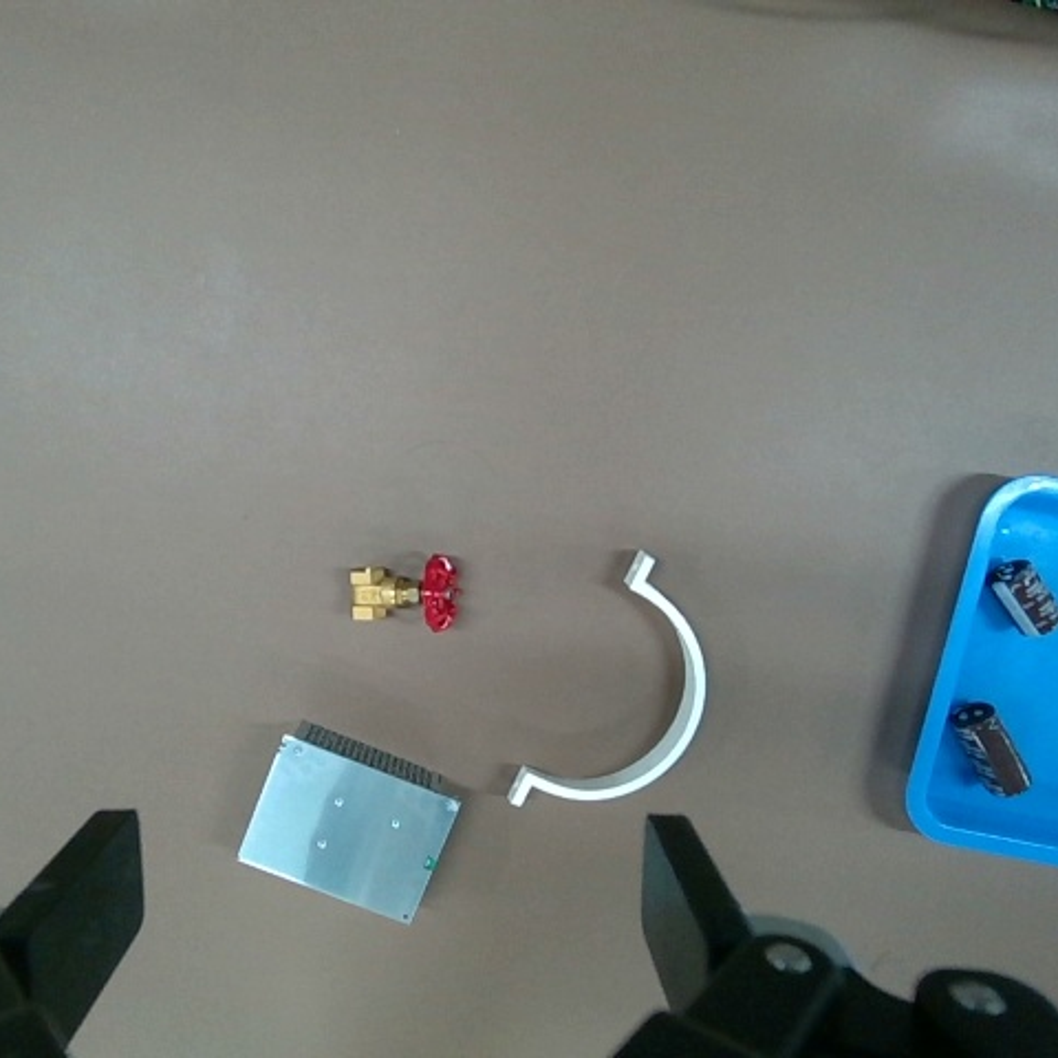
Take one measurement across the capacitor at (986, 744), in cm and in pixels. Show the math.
Physical span ≈ 7.1 cm
Edges: (965, 703), (1014, 797)
Apparent span = √((1014 - 965)² + (797 - 703)²) = 106 px
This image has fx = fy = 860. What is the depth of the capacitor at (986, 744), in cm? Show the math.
Distance from the camera = focal length · physical span / apparent span = 860 · 7.1 / 106 = 57.6 cm
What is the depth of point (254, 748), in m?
0.62
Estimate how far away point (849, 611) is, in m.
0.61
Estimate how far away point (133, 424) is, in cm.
59.5
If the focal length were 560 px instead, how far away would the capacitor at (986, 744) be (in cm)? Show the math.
Distance from the camera = focal length · physical span / apparent span = 560 · 7.1 / 106 = 37.5 cm
